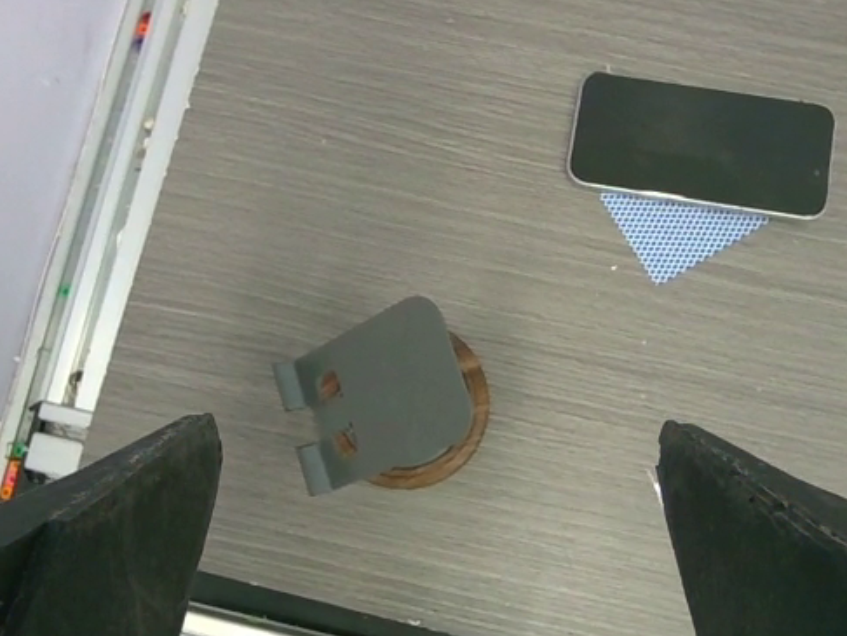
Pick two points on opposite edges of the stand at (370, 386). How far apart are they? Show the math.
Actual size ≈ 6.8 cm
Edge pixels: (351, 330), (397, 467)
Apparent size = √((397 - 351)² + (467 - 330)²) = 145 px
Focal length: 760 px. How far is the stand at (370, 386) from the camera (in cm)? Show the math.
Depth = focal length · actual size / apparent size = 760 · 6.8 / 145 = 35.6 cm
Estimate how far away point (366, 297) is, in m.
0.431
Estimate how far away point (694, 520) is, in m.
0.127
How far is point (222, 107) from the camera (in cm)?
45.0
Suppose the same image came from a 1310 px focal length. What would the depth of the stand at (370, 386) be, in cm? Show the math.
Depth = focal length · actual size / apparent size = 1310 · 6.8 / 145 = 61.4 cm
